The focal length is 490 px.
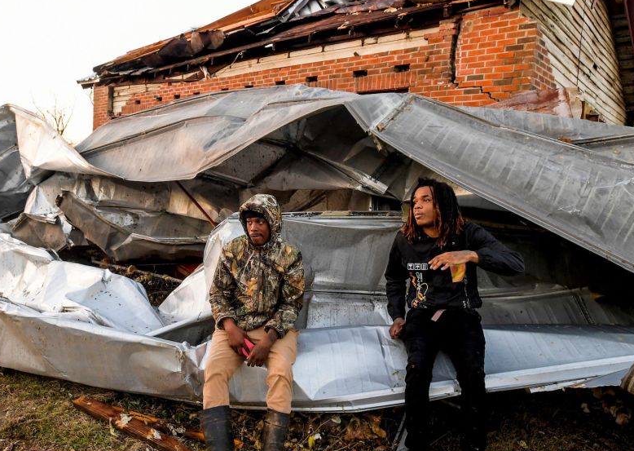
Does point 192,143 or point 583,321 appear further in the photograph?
point 192,143

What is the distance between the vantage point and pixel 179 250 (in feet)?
13.2

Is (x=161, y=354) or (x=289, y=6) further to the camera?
(x=289, y=6)

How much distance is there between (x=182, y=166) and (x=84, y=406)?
1.73m

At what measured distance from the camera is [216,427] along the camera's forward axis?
2208 mm

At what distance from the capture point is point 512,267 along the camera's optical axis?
221 centimetres

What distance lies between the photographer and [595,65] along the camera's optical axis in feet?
22.7

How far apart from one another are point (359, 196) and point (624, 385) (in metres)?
2.01

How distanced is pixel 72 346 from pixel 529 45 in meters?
4.64

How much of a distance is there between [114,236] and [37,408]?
186 cm

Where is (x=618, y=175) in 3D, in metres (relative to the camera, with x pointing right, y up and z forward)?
(1.54, 0.26, 2.48)

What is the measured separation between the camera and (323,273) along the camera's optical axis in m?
3.02

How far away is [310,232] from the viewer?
9.91 ft

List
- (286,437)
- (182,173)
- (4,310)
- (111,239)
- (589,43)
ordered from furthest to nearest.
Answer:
1. (589,43)
2. (111,239)
3. (182,173)
4. (4,310)
5. (286,437)

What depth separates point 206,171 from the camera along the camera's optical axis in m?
3.75

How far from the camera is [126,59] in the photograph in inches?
357

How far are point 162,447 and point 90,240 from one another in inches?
102

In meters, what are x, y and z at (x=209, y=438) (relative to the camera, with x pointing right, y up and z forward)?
(-0.47, -0.93, 2.20)

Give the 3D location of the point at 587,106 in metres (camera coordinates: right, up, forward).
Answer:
(2.89, 1.27, 5.15)

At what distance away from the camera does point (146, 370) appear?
101 inches

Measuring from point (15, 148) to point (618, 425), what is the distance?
637cm

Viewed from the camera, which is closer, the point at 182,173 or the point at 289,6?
the point at 182,173

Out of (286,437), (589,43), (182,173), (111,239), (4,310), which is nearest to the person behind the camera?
(286,437)
